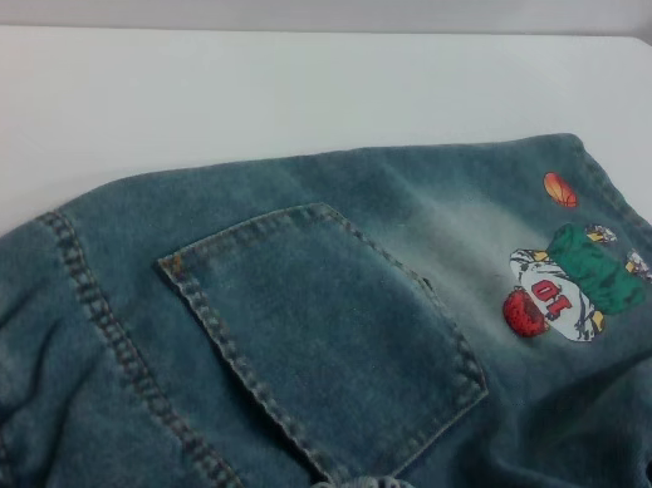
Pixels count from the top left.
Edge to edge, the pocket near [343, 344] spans 12.0 cm.
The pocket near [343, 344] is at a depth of 33.1 cm.
